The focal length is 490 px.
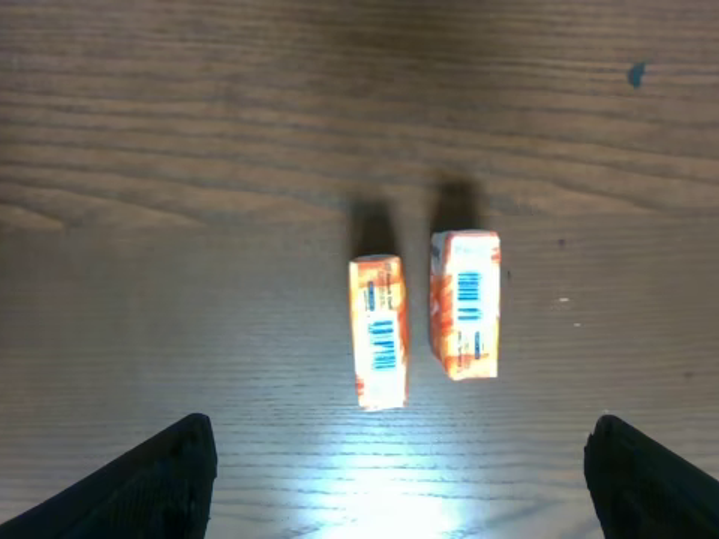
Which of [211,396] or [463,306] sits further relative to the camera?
[211,396]

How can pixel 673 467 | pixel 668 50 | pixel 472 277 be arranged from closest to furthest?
1. pixel 673 467
2. pixel 472 277
3. pixel 668 50

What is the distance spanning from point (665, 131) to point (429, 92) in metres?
0.15

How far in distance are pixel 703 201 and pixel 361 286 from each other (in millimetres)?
224

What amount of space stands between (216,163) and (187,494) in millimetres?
227

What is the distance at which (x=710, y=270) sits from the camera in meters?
0.29

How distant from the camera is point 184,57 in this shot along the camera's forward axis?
28.1 cm

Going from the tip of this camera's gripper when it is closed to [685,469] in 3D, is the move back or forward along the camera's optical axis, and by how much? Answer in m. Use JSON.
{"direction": "back", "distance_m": 0.028}

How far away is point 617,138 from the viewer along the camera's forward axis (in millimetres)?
283

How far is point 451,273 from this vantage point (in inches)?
9.32

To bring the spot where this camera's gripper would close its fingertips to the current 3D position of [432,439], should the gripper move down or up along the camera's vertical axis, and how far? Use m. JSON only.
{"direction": "down", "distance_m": 0.070}

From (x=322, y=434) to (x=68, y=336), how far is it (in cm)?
15.7

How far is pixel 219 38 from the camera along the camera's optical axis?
0.921 ft

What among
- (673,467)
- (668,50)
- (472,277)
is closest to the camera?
(673,467)

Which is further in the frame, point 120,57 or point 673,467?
point 120,57

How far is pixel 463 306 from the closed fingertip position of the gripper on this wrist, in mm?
149

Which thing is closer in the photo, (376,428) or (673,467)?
(673,467)

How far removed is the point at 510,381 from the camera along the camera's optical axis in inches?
11.49

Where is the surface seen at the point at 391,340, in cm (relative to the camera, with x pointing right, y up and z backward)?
(1.6, -3.5, -23.7)

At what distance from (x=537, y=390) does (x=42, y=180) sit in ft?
1.03

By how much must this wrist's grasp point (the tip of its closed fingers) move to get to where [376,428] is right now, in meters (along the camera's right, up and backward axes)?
(0.004, -0.063, -0.199)

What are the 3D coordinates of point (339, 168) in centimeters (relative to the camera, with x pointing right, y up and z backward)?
(-1.1, 5.9, -28.5)

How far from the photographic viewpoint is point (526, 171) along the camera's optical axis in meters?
0.28

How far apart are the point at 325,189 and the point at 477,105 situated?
10.2 cm

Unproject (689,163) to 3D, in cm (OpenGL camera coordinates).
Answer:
(20.4, 6.5, -28.4)

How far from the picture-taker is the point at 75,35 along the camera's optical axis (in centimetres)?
28.1

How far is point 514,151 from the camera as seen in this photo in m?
0.28
